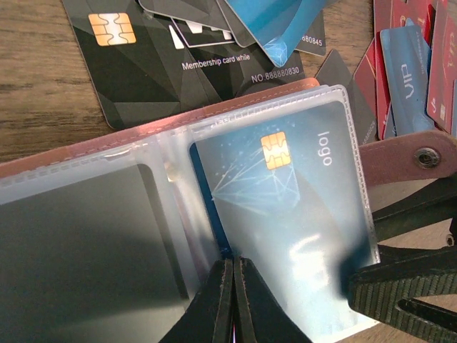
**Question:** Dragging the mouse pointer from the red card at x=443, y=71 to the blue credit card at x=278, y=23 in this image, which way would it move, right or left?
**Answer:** left

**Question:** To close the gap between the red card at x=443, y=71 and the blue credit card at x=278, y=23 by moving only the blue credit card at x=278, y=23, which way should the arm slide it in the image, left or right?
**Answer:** right

